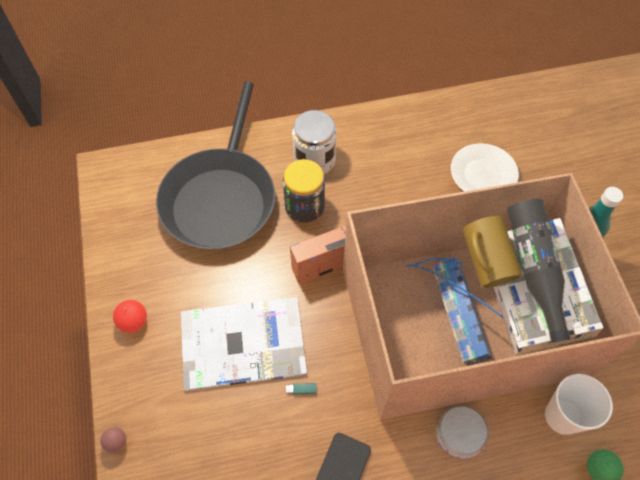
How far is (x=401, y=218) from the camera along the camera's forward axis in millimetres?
1138

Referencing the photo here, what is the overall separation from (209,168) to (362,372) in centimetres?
54.3

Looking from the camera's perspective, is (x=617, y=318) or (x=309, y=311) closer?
(x=617, y=318)

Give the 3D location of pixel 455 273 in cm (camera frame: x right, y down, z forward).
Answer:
(25.5, 6.3, 122.1)

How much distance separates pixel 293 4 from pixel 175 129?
2.807 ft

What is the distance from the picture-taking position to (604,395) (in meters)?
1.068

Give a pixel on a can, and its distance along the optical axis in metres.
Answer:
[462,432], 1.097 metres

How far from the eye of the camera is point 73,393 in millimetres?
2107

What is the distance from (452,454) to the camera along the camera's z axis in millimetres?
1098

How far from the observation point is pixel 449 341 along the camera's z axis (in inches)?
47.57

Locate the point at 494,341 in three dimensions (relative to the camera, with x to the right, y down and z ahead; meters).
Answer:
(0.325, 0.189, 1.209)

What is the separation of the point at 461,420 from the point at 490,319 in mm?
215

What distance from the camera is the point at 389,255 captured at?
1259 millimetres

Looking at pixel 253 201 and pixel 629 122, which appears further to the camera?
pixel 629 122

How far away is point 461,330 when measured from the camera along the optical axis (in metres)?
1.177

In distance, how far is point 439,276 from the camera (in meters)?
1.206

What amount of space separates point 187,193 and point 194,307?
259 millimetres

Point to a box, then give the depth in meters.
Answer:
(318, 255), 1.194 meters

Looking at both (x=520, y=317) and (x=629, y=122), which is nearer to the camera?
(x=520, y=317)
